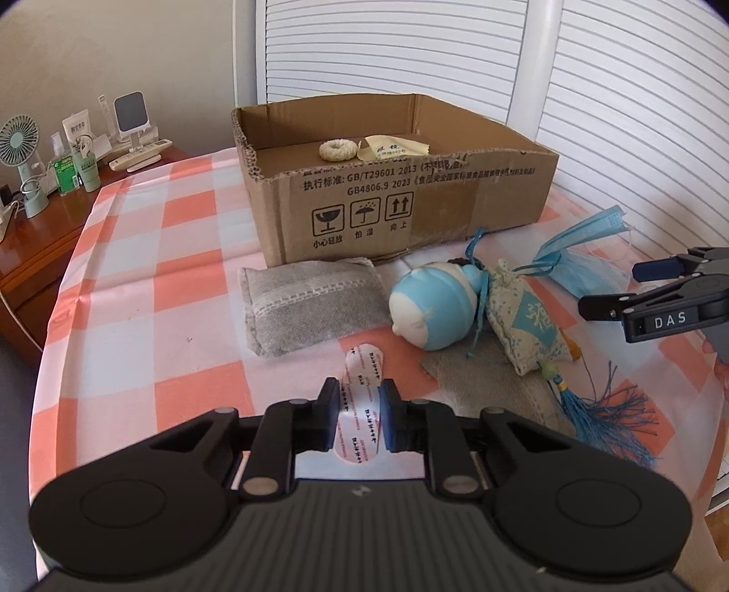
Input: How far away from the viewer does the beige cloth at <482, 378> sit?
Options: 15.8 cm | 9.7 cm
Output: 15.8 cm
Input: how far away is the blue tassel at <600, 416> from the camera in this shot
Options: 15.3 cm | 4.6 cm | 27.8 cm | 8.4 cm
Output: 15.3 cm
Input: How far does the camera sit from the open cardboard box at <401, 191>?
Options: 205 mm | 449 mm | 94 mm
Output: 205 mm
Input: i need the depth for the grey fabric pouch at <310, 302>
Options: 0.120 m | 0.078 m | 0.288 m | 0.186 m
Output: 0.186 m
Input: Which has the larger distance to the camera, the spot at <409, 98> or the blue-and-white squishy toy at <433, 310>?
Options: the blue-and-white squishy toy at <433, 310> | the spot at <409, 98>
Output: the spot at <409, 98>
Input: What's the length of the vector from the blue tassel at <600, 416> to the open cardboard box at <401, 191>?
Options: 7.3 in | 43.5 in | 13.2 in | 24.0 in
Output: 7.3 in
